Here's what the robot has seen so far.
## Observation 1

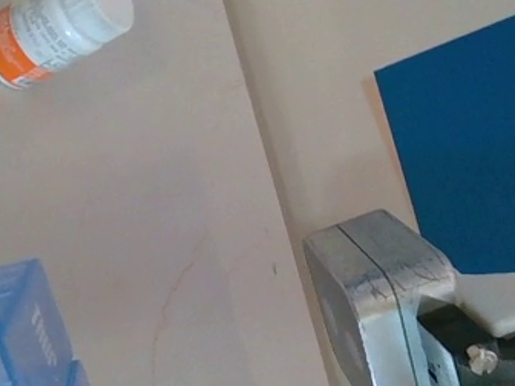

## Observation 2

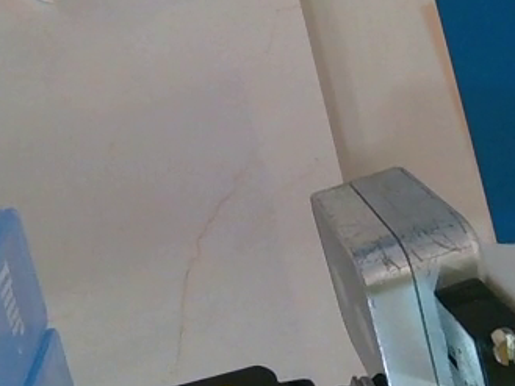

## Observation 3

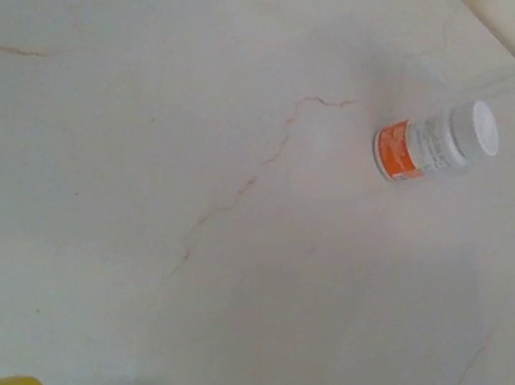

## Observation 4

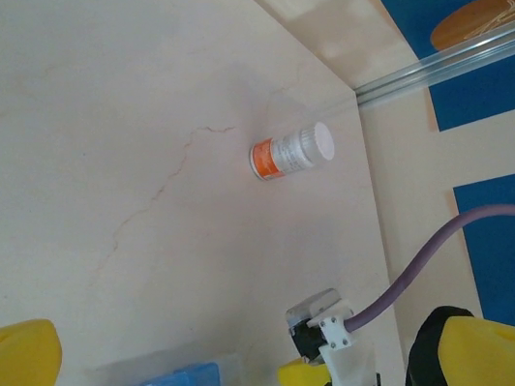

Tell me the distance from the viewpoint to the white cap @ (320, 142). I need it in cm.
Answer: 37.8 centimetres
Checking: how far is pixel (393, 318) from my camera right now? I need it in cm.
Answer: 65.2 centimetres
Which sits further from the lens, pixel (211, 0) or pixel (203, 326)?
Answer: pixel (211, 0)
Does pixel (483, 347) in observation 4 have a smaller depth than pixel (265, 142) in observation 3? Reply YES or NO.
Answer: YES
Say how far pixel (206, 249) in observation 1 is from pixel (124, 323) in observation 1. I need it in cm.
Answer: 13.6 centimetres
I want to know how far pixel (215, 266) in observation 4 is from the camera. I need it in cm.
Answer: 33.4 centimetres
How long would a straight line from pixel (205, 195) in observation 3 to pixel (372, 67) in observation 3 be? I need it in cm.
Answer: 21.5 centimetres
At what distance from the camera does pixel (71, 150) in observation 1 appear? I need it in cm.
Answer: 38.0 centimetres
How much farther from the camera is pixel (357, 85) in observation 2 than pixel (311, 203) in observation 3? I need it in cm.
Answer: 33.5 centimetres
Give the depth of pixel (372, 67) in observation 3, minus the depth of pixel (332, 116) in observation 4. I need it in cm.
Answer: -21.0 centimetres
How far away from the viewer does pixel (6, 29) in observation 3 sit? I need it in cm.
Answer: 23.6 centimetres
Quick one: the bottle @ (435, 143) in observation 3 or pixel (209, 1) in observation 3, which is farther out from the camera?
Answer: the bottle @ (435, 143) in observation 3
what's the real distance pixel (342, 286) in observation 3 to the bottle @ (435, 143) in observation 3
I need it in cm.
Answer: 12.0 centimetres
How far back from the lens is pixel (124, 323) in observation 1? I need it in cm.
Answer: 37.3 centimetres
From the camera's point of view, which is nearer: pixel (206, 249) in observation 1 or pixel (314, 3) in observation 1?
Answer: pixel (206, 249) in observation 1
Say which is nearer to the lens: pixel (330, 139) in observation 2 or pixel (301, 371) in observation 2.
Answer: pixel (301, 371) in observation 2
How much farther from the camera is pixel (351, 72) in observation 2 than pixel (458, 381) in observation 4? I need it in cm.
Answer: 59.6 centimetres
